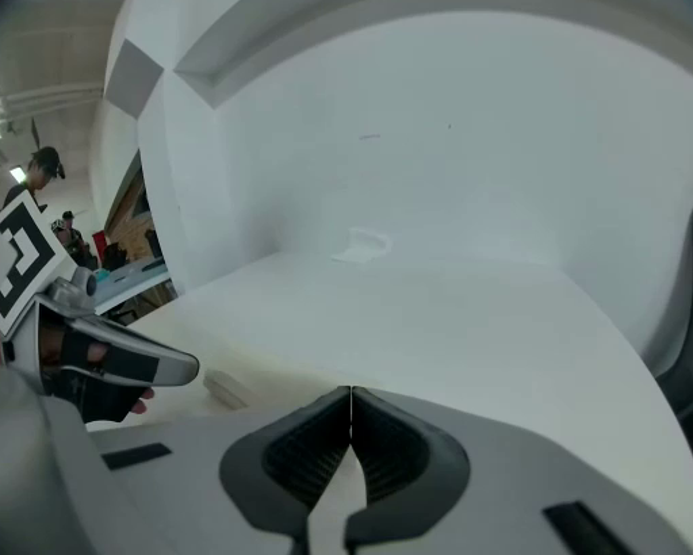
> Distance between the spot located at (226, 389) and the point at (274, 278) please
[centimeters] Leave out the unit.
30.5
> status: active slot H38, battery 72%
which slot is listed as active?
the active slot is H38.
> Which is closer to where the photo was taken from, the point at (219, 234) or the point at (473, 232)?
point at (473, 232)
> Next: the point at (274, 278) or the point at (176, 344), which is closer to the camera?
point at (176, 344)
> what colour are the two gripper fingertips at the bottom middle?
black
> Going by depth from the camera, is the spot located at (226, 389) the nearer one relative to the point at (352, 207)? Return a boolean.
true
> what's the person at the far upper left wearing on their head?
a dark cap
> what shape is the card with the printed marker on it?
it looks like a flat square, tilted and partly cut off by the edge of the photo.
